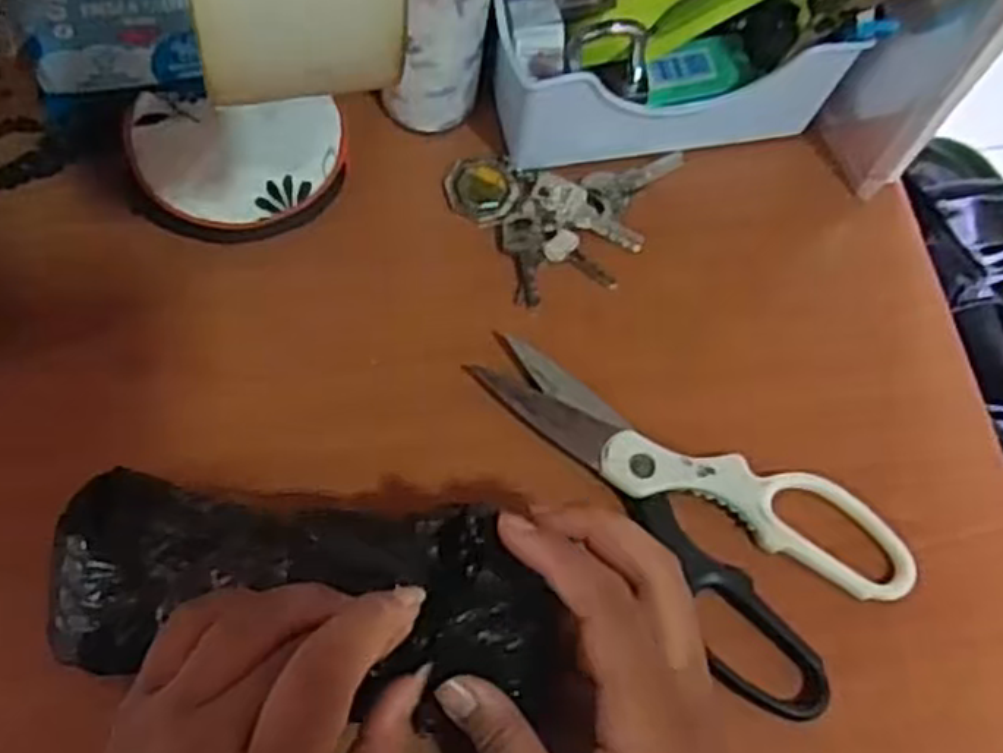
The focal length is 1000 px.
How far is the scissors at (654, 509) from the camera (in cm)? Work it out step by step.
Edge pixels: (502, 337), (865, 600)
Physical size across the view ~ 19.2 cm
Size in pixels = sqrt((865 - 502)**2 + (600 - 337)**2) = 448 px
Distance = focal length * physical size / size in pixels = 1000 * 19.2 / 448 = 42.9 cm
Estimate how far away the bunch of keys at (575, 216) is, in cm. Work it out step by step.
Edge pixels: (449, 171), (680, 165)
Physical size across the view ~ 11.0 cm
Size in pixels = sqrt((680 - 449)**2 + (171 - 165)**2) = 231 px
Distance = focal length * physical size / size in pixels = 1000 * 11.0 / 231 = 47.6 cm
